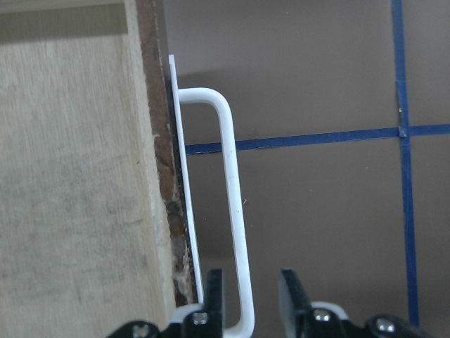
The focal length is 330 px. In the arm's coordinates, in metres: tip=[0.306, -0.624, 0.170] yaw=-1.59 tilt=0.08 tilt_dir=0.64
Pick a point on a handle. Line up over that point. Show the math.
Handle: pixel (191, 95)
Where the gripper would land: (249, 258)
Error right in the image ≈ -0.038 m
Error up in the image ≈ 0.108 m
Image right, in the arm's axes = (cos(yaw), sin(yaw)) = (cos(-1.59), sin(-1.59)) = (-0.019, -1.000)
Image up, in the arm's axes = (-sin(yaw), cos(yaw)) = (1.000, -0.019)
Move = error right × image right + error up × image up = -0.038 × (-0.019, -1.000) + 0.108 × (1.000, -0.019) = (0.109, 0.036) m
Goal = tip + move = (0.306, -0.624) + (0.109, 0.036) = (0.415, -0.588) m
Distance to move = √(0.109² + 0.036²) = 0.115 m
Lined up before moving (within 0.02 m)? 0.115 ≥ 0.02, so no
